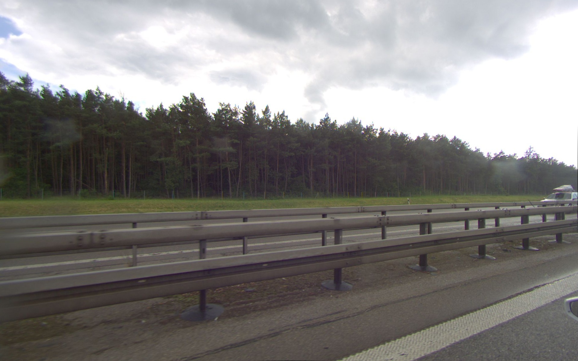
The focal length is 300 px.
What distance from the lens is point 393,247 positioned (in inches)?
184

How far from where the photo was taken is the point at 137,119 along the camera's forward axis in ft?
136

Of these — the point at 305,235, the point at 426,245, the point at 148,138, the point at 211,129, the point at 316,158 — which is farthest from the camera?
the point at 316,158

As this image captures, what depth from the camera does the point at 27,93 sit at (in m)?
35.8

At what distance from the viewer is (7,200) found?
477 inches

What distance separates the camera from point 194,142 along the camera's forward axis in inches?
1914

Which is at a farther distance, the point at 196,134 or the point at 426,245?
the point at 196,134

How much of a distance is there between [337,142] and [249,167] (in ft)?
63.6

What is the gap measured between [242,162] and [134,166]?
17924 mm

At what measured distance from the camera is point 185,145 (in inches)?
1809

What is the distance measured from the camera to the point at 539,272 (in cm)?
529

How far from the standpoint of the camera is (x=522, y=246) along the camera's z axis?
715cm

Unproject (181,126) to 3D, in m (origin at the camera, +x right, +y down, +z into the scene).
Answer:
(-15.59, -7.63, 42.08)

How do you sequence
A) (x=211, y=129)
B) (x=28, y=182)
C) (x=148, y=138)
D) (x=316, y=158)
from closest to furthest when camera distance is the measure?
(x=28, y=182), (x=148, y=138), (x=211, y=129), (x=316, y=158)

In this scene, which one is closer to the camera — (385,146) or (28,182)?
(28,182)

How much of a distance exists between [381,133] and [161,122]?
42895mm

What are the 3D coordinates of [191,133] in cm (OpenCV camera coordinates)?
(-1450, -685, 4311)

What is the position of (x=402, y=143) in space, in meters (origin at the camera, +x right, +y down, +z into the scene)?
(24.40, -8.13, 64.79)

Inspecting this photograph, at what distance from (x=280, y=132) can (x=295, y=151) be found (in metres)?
4.04

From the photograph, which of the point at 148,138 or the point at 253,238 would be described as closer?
the point at 253,238

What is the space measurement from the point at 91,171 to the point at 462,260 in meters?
56.3

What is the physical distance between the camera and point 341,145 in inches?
2335

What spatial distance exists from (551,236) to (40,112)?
4745 centimetres
